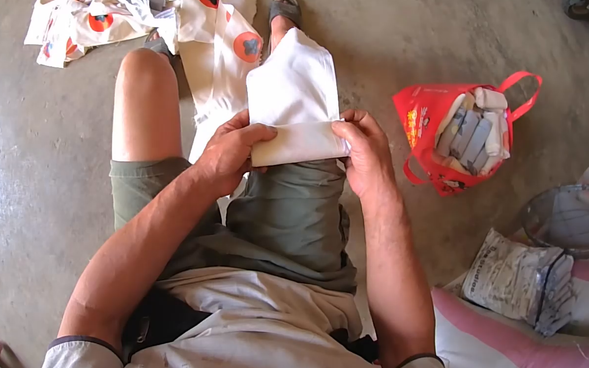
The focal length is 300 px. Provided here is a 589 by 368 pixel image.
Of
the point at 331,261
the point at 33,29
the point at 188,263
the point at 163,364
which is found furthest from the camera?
the point at 33,29

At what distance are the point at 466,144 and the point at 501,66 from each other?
2.304ft

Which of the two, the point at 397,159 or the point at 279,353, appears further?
the point at 397,159

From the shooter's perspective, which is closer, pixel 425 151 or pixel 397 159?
pixel 425 151

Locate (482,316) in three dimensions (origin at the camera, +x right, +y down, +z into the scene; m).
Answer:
(0.638, 0.460, 0.814)

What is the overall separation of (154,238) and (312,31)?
0.808 meters

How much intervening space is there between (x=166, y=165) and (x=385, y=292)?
0.350 metres

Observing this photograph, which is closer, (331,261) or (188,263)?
(188,263)

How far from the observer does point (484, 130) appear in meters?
0.703

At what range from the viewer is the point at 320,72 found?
419 mm

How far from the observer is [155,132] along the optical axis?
369mm

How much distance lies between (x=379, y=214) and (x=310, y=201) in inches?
3.87

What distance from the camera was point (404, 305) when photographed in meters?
0.369

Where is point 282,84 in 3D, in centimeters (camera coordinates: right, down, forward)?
(-1.7, -14.0, 41.0)

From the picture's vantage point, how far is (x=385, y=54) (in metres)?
0.909

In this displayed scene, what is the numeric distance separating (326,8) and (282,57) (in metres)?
0.606

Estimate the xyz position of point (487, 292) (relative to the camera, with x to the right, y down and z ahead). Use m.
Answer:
(0.659, 0.381, 0.835)

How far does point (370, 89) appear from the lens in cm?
89.8

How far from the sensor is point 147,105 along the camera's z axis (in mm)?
362

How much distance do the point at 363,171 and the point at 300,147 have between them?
0.298 feet

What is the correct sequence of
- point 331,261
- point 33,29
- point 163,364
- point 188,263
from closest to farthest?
point 163,364 < point 188,263 < point 331,261 < point 33,29

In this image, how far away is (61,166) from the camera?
0.756 meters

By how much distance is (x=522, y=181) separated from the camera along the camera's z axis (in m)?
1.045
